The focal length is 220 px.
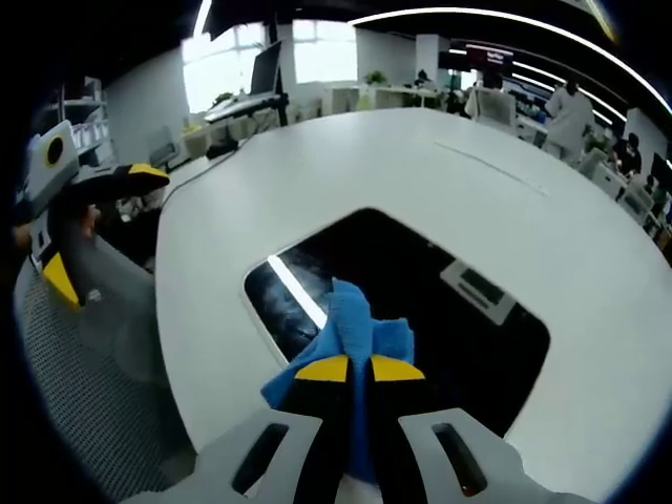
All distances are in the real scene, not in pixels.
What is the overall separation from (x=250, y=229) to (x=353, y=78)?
19.917 feet

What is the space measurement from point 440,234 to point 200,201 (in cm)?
36.7

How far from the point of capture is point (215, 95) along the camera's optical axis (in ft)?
9.407

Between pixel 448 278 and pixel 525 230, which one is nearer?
pixel 448 278

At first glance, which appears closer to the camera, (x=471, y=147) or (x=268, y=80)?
(x=471, y=147)

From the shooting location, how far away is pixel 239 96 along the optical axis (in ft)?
6.418

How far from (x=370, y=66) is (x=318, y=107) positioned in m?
1.939

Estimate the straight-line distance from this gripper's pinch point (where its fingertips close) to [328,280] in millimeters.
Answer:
66

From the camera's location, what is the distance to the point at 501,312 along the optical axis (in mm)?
142

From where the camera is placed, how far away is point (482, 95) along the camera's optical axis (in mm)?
1295

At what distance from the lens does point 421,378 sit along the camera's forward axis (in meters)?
0.077

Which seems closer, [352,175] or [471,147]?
[352,175]

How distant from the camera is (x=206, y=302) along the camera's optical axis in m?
0.168

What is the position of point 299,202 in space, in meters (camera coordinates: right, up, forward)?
(-0.061, 0.070, 0.270)

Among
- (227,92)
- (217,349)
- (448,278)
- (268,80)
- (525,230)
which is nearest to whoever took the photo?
(217,349)

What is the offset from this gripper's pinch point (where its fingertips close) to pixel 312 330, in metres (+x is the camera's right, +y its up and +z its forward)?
(-0.036, 0.005, 0.018)

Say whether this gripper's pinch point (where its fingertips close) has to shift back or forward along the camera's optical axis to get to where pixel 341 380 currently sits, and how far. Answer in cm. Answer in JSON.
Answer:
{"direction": "back", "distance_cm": 4.8}

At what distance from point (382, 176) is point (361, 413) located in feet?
0.984

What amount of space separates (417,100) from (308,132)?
4.305 m

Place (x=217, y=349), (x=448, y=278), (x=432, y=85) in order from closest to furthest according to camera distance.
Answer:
(x=217, y=349) → (x=448, y=278) → (x=432, y=85)

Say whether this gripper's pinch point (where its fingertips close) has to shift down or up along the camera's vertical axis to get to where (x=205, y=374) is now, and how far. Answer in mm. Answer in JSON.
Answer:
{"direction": "down", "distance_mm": 32}

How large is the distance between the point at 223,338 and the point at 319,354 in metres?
0.086

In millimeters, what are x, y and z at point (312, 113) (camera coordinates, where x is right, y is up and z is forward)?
(-857, 3408, 4434)

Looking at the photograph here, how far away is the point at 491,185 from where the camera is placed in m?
0.300

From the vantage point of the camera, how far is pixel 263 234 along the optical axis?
0.752ft

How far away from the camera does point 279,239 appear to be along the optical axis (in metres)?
0.221

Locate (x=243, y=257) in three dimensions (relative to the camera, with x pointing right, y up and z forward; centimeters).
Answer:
(-10.6, -0.1, 20.6)
